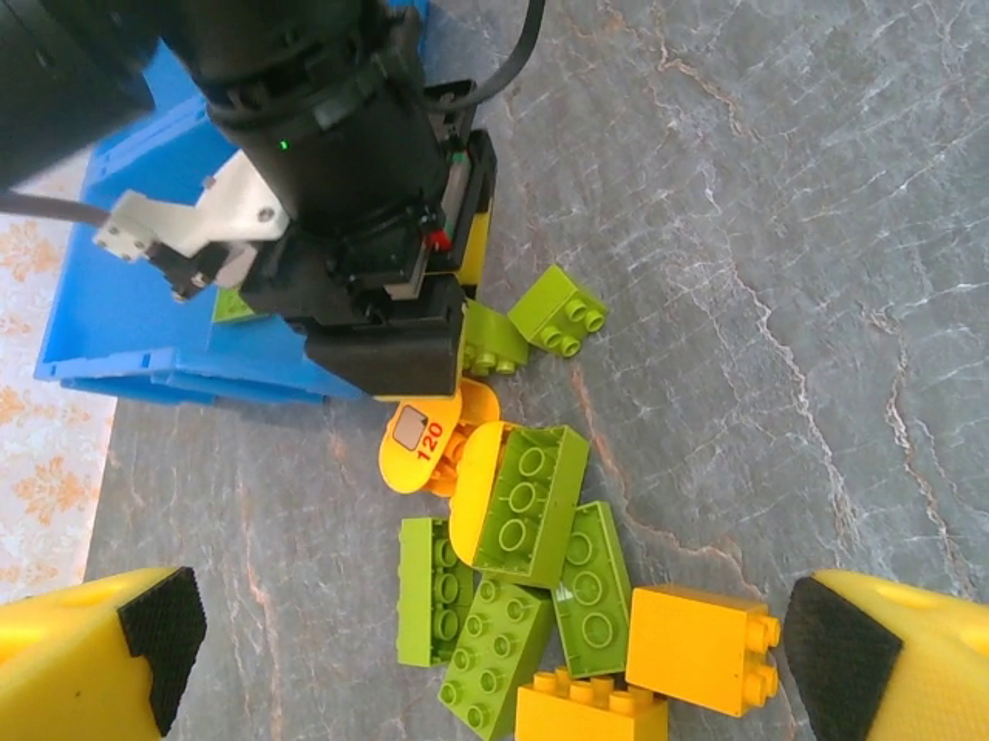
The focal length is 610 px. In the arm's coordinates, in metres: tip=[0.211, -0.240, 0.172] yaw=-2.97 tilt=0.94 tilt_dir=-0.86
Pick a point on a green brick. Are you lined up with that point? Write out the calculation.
Green brick: pixel (592, 598)
Going straight down, the gripper lands at: (761, 575)
Error right in the picture ≈ -0.064 m
Error up in the picture ≈ -0.008 m
Picture right, in the arm's axes = (cos(yaw), sin(yaw)) = (cos(-2.97), sin(-2.97)) = (-0.985, -0.171)
Picture up, in the arm's axes = (-sin(yaw), cos(yaw)) = (0.171, -0.985)
Move = error right × picture right + error up × picture up = -0.064 × (-0.985, -0.171) + (-0.008) × (0.171, -0.985) = (0.062, 0.019) m
Goal = tip + move = (0.211, -0.240) + (0.062, 0.019) = (0.273, -0.221) m
Distance to move = √(0.062² + 0.019²) = 0.065 m
Lined up (within 0.02 m)? 0.065 ≥ 0.02, so no
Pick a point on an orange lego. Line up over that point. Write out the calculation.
Orange lego: pixel (699, 644)
Going straight down, the gripper lands at: (761, 575)
Error right in the picture ≈ -0.015 m
Error up in the picture ≈ -0.021 m
Picture right, in the arm's axes = (cos(yaw), sin(yaw)) = (cos(-2.97), sin(-2.97)) = (-0.985, -0.171)
Picture up, in the arm's axes = (-sin(yaw), cos(yaw)) = (0.171, -0.985)
Move = error right × picture right + error up × picture up = -0.015 × (-0.985, -0.171) + (-0.021) × (0.171, -0.985) = (0.011, 0.023) m
Goal = tip + move = (0.211, -0.240) + (0.011, 0.023) = (0.222, -0.217) m
Distance to move = √(0.011² + 0.023²) = 0.025 m
Lined up to begin with (within 0.02 m)? 0.025 ≥ 0.02, so no
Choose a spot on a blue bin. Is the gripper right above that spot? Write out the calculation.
Blue bin: pixel (121, 338)
Going straight down, the gripper lands at: (761, 575)
Error right in the picture ≈ -0.407 m
Error up in the picture ≈ 0.167 m
Picture right, in the arm's axes = (cos(yaw), sin(yaw)) = (cos(-2.97), sin(-2.97)) = (-0.985, -0.171)
Picture up, in the arm's axes = (-sin(yaw), cos(yaw)) = (0.171, -0.985)
Move = error right × picture right + error up × picture up = -0.407 × (-0.985, -0.171) + 0.167 × (0.171, -0.985) = (0.429, -0.095) m
Goal = tip + move = (0.211, -0.240) + (0.429, -0.095) = (0.640, -0.335) m
Distance to move = √(0.429² + (-0.095)²) = 0.439 m
Lined up (within 0.02 m)? 0.439 ≥ 0.02, so no
